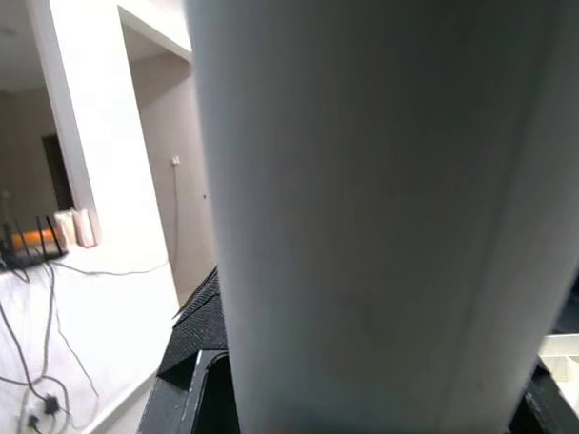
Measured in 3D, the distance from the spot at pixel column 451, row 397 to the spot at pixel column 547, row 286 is 23 mm.
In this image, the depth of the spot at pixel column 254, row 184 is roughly 54 mm.
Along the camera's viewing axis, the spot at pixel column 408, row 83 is 45 mm out.
